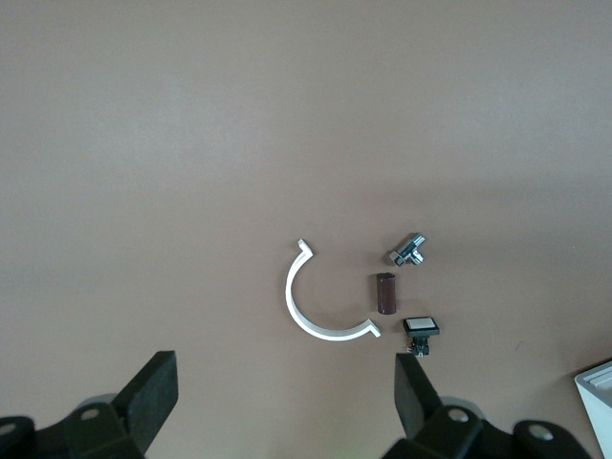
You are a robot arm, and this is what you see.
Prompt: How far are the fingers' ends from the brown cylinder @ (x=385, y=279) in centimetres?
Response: 43.2 cm

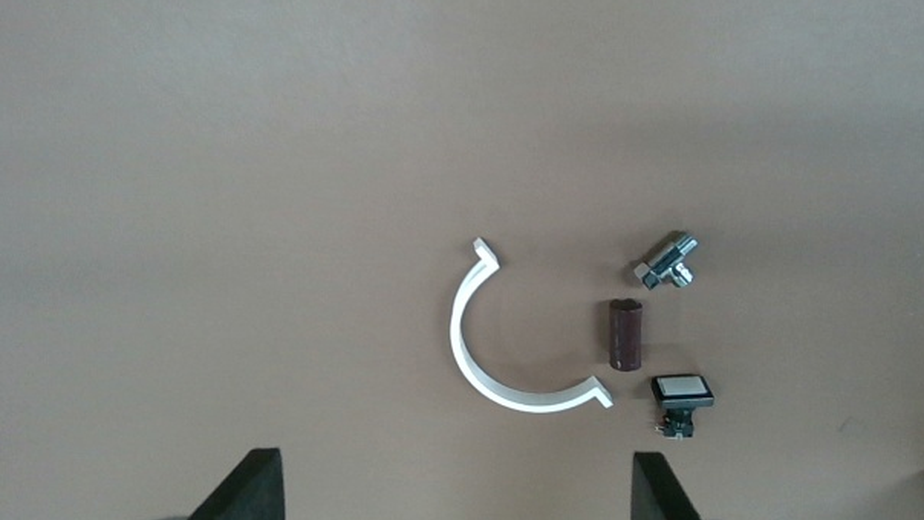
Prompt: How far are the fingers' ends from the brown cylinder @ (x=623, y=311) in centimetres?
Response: 38.5 cm

